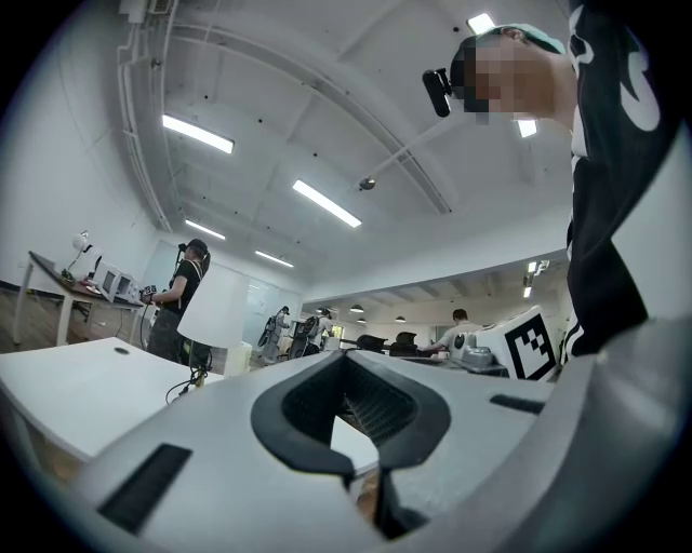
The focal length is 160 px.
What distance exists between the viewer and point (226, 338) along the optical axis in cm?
29.9

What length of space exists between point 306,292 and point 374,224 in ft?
12.00

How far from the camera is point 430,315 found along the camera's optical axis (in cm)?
546.6

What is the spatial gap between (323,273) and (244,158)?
3.87m

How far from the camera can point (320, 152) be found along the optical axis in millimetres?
2253

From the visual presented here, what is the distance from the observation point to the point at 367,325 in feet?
19.77

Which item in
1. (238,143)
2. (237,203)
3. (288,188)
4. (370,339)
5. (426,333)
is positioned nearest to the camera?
(370,339)

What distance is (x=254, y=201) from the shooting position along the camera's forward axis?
3.55 m

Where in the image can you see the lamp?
(213, 309)

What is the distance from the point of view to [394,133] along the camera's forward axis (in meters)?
1.66

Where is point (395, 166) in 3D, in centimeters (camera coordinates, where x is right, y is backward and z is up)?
(78.2, -221.6, 170.5)

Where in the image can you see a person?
[174, 314]

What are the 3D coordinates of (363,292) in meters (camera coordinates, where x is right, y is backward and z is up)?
(0.455, -3.928, -0.403)

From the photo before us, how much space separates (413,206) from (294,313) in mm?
4961

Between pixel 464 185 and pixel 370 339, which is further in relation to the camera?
pixel 464 185

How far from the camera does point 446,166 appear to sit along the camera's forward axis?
1918 mm

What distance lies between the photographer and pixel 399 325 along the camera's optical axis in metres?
5.87

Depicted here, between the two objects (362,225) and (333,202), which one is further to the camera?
(362,225)

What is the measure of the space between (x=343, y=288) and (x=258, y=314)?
9.767 ft
